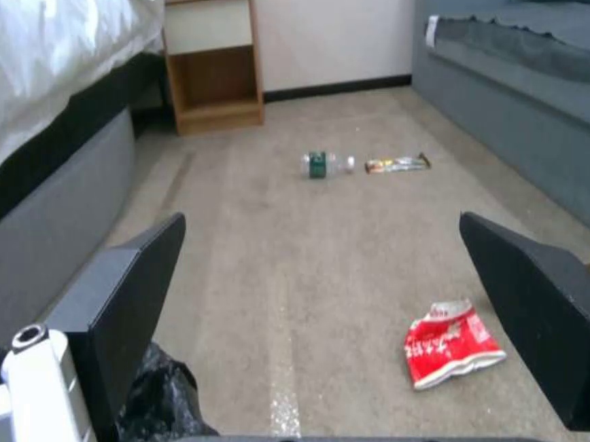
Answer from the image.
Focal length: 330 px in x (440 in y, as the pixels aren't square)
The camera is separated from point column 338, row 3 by one hundred sixty-seven centimetres.
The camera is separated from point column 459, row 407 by forty-nine centimetres.
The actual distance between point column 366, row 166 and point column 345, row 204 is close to twenty-one centimetres.
